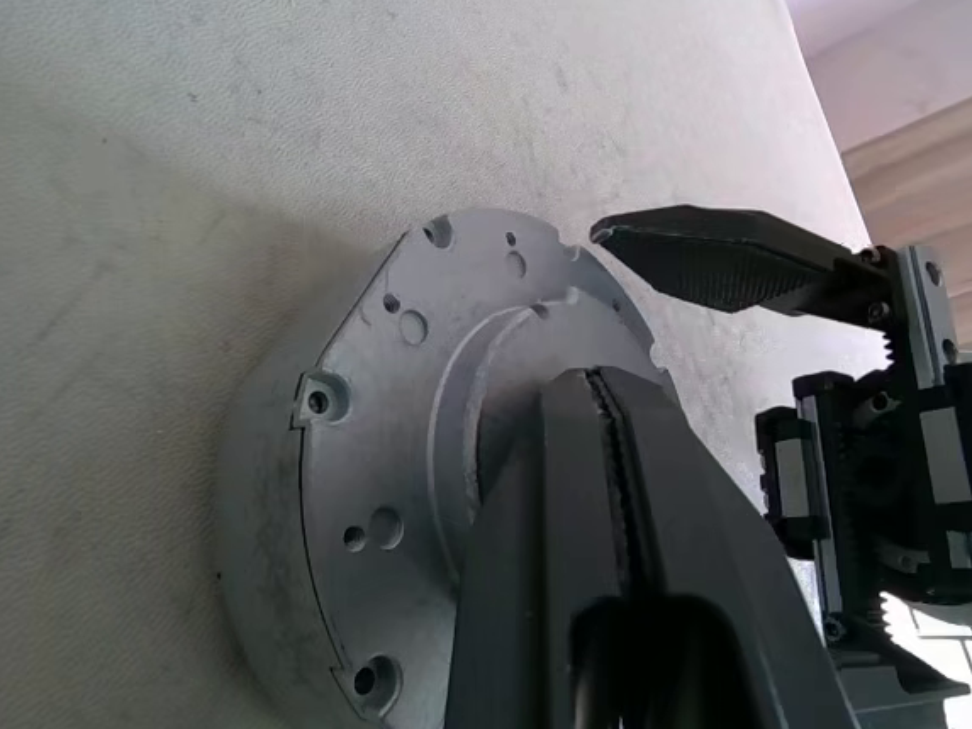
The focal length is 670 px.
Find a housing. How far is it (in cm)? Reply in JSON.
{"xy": [379, 394], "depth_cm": 9.1}
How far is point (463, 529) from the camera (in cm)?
9.2
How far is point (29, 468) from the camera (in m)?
0.086
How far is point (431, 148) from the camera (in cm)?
16.8
